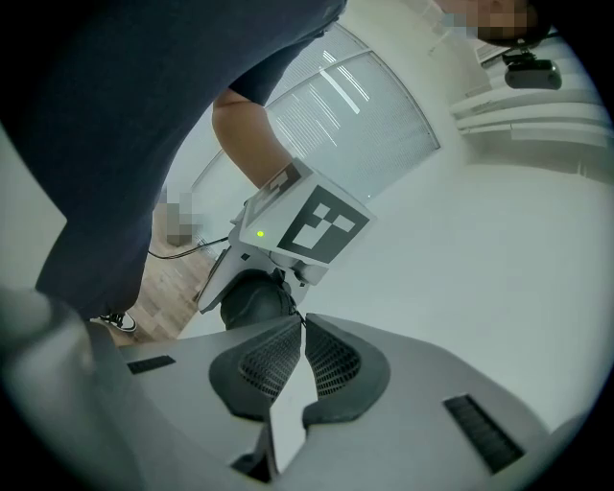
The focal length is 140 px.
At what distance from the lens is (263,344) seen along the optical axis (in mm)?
68

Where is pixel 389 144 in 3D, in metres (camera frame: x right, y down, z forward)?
(0.691, -0.823, 0.968)

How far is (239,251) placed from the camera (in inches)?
5.28

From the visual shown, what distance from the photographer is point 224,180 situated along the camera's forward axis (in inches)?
41.34

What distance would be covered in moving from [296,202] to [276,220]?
0.02 m

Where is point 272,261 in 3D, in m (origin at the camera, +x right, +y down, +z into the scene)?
(-0.033, 0.018, 0.145)

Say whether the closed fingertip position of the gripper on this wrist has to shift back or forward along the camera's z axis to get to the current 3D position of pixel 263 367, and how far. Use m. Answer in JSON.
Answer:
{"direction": "back", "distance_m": 0.040}

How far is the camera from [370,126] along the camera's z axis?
92.7cm

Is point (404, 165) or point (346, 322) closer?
point (346, 322)

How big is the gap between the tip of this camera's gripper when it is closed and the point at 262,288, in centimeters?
4.6

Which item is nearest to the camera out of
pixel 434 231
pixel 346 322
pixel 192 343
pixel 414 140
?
pixel 192 343

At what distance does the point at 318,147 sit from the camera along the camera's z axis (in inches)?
40.04

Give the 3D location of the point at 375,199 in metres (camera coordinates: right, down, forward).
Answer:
(0.587, -0.366, 1.121)

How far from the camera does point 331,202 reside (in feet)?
0.30

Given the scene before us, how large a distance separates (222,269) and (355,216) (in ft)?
0.44

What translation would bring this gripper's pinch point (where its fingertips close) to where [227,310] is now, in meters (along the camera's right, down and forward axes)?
(-0.073, 0.016, 0.025)

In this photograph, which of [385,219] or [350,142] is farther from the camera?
[385,219]

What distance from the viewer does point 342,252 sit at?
0.12 m

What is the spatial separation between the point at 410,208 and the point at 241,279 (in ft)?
4.31

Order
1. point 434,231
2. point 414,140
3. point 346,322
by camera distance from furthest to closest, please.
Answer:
point 414,140 > point 434,231 > point 346,322

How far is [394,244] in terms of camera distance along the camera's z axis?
0.86m

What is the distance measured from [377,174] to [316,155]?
0.52 meters

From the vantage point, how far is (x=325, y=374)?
0.07 metres

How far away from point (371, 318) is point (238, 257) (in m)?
0.68

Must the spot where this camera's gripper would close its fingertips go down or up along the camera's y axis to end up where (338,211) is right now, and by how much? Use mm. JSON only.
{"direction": "up", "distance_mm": 75}

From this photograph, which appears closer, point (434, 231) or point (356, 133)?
point (434, 231)

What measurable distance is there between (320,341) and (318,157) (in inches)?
47.99
